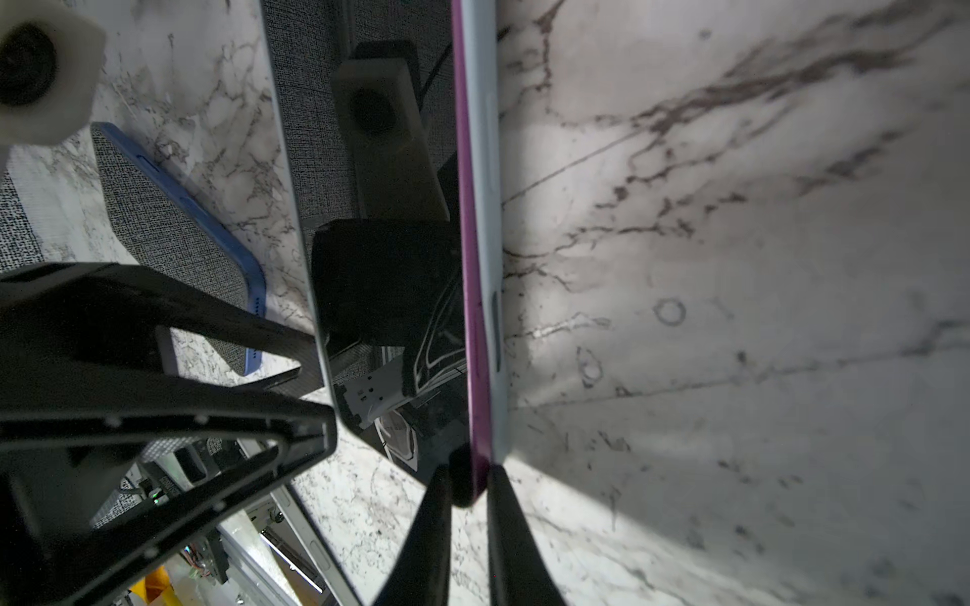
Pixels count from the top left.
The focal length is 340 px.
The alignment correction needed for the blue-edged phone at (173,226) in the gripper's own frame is 146mm left and 39mm up.
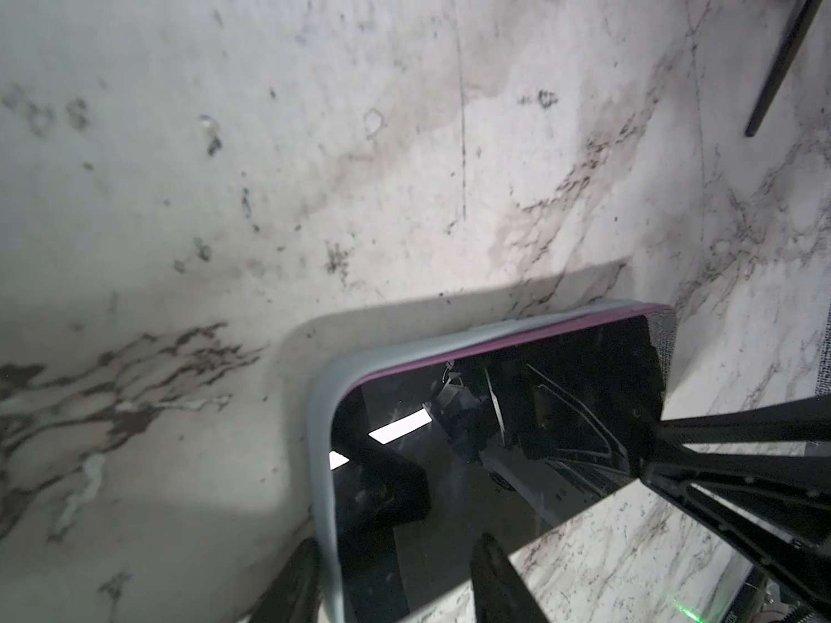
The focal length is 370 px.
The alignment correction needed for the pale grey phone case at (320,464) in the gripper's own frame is 16mm left and 25mm up.
